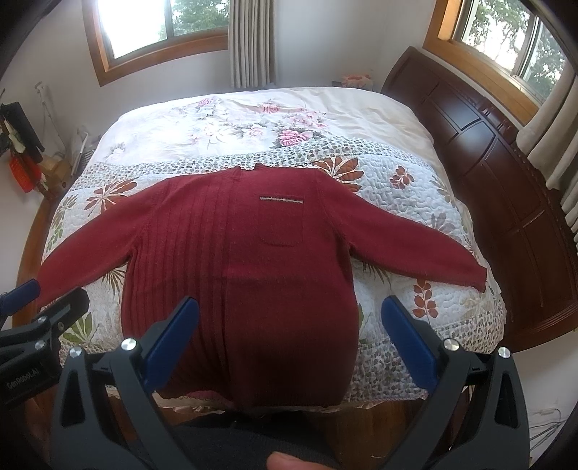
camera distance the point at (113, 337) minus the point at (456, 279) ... -86 mm.
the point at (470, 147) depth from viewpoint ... 722 mm.
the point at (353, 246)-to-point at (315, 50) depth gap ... 921 mm.
